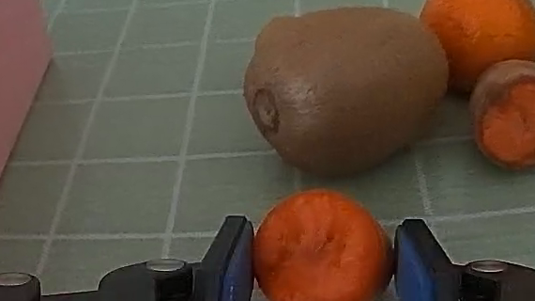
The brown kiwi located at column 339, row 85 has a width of 0.06 m.
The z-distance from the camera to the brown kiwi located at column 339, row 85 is 0.19 m.
